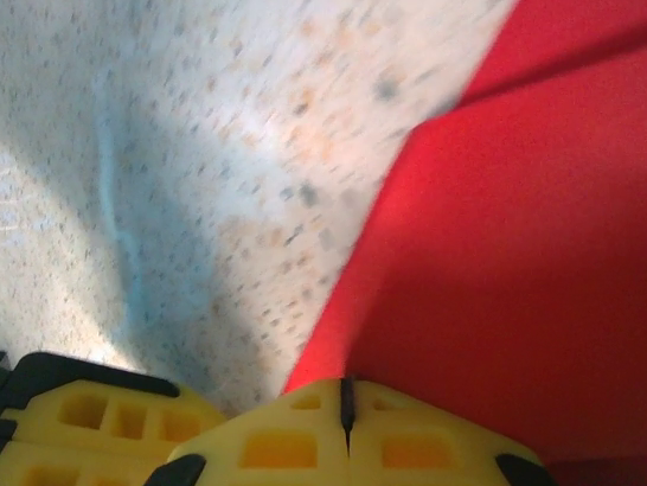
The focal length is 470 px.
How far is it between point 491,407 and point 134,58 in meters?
0.120

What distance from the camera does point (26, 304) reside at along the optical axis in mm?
283

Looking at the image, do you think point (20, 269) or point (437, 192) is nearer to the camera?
point (437, 192)

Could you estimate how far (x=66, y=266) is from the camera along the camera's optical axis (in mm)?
210

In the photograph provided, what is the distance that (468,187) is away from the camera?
0.065 m

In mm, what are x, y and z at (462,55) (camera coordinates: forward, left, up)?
(63, -19, 26)

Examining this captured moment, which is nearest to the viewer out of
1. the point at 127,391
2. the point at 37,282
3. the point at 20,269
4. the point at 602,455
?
the point at 602,455

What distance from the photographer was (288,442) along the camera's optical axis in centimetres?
7.1

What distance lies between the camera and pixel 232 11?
0.093m

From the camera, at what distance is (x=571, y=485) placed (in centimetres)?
6.6

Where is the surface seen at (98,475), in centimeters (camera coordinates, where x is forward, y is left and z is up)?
(10.1, 4.8, -5.0)

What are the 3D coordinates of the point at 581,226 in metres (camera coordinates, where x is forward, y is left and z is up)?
(0.056, -0.032, 0.002)

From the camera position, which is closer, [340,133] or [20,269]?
[340,133]

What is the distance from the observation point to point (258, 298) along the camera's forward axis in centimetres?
11.2

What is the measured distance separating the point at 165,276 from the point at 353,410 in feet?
0.289

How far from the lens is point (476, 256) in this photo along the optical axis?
0.067m

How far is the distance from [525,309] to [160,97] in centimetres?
10.1

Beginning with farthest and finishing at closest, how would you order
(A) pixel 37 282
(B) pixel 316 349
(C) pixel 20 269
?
(C) pixel 20 269
(A) pixel 37 282
(B) pixel 316 349

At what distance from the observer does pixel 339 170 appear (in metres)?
0.084

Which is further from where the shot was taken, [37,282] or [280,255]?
[37,282]

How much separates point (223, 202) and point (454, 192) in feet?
0.204

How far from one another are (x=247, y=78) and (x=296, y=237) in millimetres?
34

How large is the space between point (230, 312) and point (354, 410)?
2.20 inches
